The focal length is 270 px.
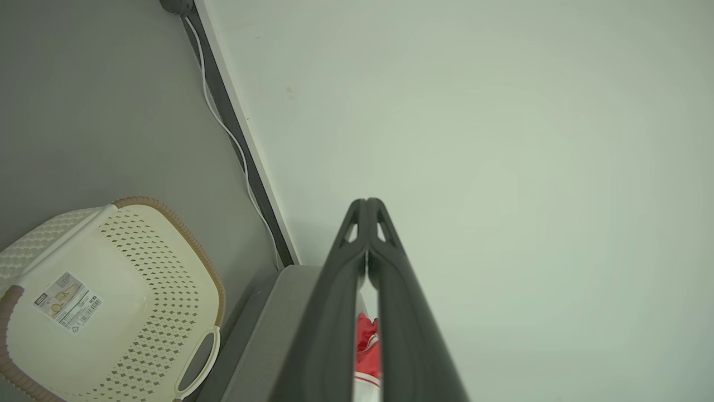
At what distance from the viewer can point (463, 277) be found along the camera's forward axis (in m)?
0.56

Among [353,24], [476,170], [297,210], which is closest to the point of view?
[353,24]

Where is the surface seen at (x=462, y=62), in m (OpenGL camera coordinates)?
(0.145, 0.177, -0.365)

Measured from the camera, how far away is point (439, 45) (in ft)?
1.21

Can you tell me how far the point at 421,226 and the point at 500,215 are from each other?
0.447 feet

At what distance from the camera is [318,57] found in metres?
0.41

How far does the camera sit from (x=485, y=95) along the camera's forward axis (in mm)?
370

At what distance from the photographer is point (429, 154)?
0.44 meters

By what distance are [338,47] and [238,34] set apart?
0.17 m

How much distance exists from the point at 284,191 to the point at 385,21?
1.142 ft

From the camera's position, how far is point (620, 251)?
45.9 cm

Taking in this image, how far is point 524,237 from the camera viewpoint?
0.47m

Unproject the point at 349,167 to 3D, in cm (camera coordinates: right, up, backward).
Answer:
(-1.2, 4.6, -48.8)

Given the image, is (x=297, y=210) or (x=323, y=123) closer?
(x=323, y=123)

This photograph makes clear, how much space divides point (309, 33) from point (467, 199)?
364mm

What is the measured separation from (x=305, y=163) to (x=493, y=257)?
0.40 metres

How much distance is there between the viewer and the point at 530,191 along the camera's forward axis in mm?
429

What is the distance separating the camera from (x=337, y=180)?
1.678 feet

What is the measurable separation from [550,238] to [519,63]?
11.81 inches

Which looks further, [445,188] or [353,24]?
[445,188]

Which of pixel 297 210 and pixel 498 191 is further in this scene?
pixel 297 210

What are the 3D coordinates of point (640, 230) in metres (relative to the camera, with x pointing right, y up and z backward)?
(0.482, -0.064, -0.437)

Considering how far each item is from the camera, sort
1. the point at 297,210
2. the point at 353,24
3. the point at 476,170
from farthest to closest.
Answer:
the point at 297,210 > the point at 476,170 > the point at 353,24
